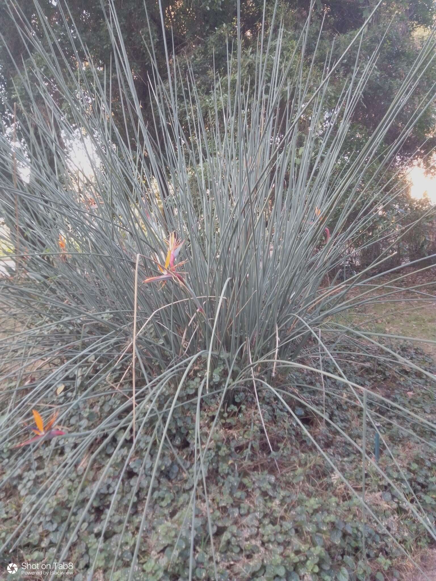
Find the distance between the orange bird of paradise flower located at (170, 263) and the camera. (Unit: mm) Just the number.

1562

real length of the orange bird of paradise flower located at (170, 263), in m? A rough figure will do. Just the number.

0.17

